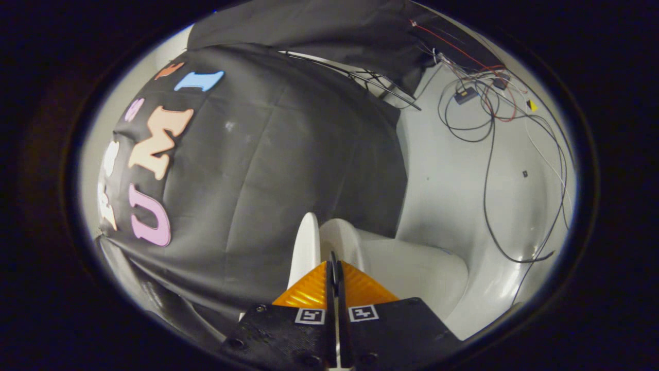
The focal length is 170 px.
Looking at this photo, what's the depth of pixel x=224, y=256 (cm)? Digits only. 47.4
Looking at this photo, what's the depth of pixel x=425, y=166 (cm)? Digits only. 56.8
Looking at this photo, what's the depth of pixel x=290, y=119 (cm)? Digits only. 52.3
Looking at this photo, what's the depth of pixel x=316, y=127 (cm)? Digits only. 54.7
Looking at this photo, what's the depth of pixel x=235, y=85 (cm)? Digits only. 46.4
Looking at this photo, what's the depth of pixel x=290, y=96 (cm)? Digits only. 52.2
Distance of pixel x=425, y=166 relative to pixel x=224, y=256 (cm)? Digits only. 87.0
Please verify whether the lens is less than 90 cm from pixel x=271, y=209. yes
